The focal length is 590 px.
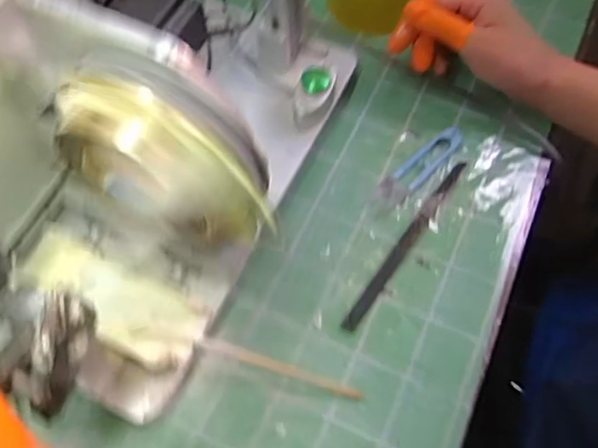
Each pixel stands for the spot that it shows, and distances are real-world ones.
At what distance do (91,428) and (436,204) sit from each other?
30.2cm

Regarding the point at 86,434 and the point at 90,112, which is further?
the point at 86,434

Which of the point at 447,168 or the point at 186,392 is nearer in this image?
the point at 186,392

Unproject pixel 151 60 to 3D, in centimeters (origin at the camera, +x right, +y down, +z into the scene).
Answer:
(-7.0, -7.7, 27.8)

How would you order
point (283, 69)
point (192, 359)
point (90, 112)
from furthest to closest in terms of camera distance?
point (283, 69)
point (192, 359)
point (90, 112)

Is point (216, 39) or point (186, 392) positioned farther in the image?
point (216, 39)

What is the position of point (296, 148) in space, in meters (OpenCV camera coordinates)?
(-0.002, -0.062, 0.487)

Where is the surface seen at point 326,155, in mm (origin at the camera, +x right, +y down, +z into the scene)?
(23, -58, 498)

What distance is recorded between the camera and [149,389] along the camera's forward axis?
392mm

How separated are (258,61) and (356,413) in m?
0.300

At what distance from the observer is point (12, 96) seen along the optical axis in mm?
390

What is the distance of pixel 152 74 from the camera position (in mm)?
276

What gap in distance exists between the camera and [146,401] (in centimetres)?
39.0

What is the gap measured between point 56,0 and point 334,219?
0.258m

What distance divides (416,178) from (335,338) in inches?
5.96

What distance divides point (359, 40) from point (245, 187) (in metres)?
0.328

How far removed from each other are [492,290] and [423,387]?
94 mm

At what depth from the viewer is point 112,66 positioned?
0.277 metres

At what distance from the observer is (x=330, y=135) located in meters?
0.509

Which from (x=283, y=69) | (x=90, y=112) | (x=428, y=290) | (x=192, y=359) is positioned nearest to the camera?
(x=90, y=112)

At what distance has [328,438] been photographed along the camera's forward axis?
15.70 inches

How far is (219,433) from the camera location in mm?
396

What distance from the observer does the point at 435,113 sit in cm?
51.4
